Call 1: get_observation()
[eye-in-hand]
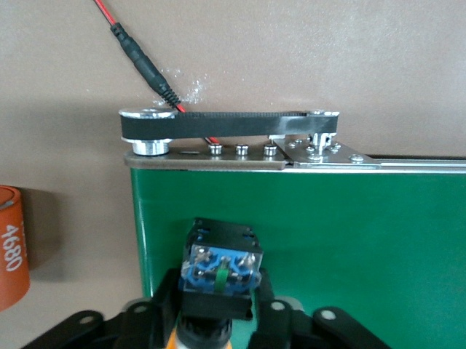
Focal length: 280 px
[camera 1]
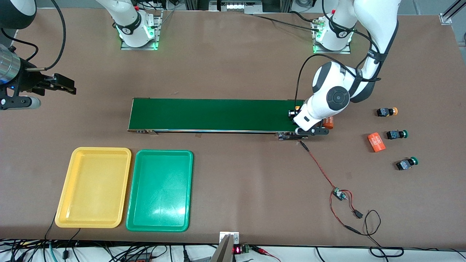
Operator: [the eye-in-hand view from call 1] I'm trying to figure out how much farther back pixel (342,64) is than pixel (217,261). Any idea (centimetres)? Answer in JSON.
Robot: {"answer_cm": 6.9}
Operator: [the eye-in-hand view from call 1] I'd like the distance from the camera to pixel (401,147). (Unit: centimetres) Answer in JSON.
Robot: {"answer_cm": 22.1}
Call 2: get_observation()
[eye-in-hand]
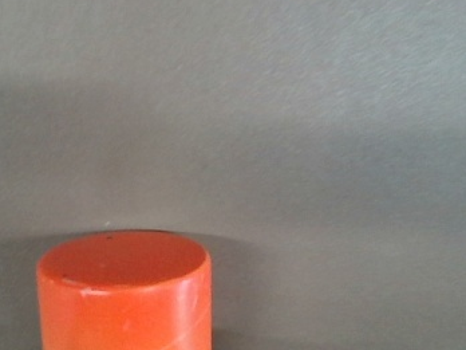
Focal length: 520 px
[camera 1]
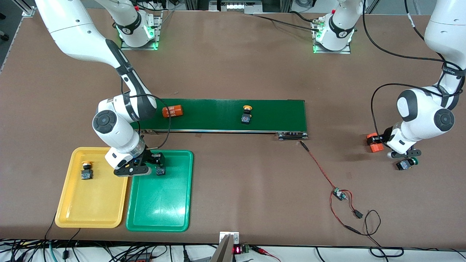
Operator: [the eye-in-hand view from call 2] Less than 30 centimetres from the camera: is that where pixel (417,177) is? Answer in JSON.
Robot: {"answer": true}
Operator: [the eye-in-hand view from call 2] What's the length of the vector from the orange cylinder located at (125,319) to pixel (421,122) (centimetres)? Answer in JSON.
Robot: {"answer_cm": 10.7}
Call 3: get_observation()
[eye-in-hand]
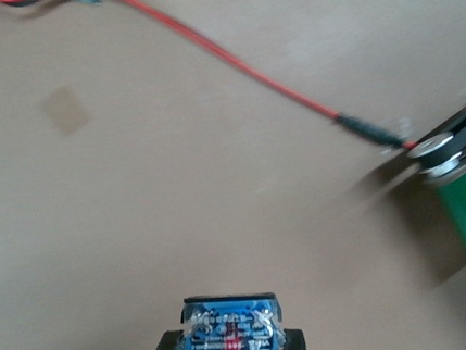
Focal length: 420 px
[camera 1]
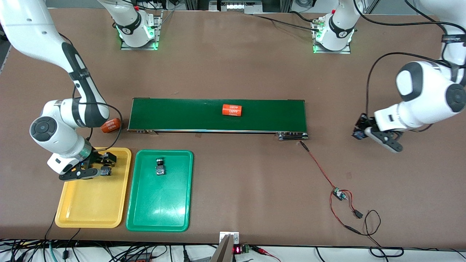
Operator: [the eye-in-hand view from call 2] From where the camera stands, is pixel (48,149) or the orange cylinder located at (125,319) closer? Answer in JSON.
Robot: {"answer": "orange cylinder located at (125,319)"}
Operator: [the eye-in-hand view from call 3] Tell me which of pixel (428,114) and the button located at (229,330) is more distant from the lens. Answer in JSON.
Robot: {"answer": "pixel (428,114)"}
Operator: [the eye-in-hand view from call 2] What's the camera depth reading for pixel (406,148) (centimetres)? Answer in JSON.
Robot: {"answer_cm": 16.8}
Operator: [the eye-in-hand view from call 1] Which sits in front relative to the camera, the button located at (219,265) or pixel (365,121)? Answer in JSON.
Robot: {"answer": "button located at (219,265)"}
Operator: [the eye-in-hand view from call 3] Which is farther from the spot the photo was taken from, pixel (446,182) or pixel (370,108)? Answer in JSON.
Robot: {"answer": "pixel (370,108)"}
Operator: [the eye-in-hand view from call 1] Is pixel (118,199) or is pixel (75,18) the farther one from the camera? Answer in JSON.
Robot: {"answer": "pixel (118,199)"}
